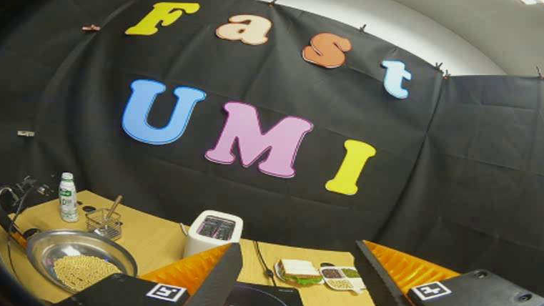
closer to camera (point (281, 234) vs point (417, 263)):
point (417, 263)
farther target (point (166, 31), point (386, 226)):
point (386, 226)
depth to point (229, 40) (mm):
796
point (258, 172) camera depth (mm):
839
